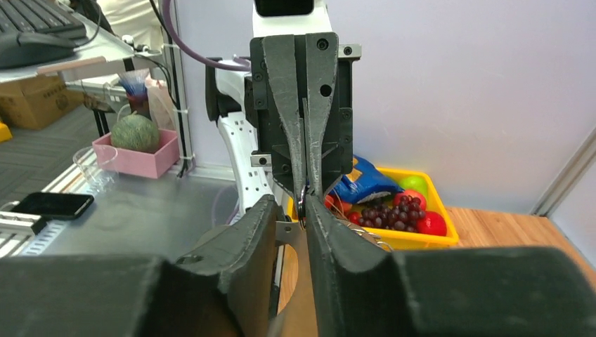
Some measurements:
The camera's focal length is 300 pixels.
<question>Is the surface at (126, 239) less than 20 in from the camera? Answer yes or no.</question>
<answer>No</answer>
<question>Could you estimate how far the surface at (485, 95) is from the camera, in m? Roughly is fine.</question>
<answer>0.70 m</answer>
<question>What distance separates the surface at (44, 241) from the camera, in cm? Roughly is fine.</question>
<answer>60 cm</answer>
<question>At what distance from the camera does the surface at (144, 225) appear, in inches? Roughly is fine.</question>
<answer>26 in</answer>
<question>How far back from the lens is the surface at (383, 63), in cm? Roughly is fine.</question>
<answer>68 cm</answer>
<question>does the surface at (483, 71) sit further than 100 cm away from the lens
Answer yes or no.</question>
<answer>No</answer>
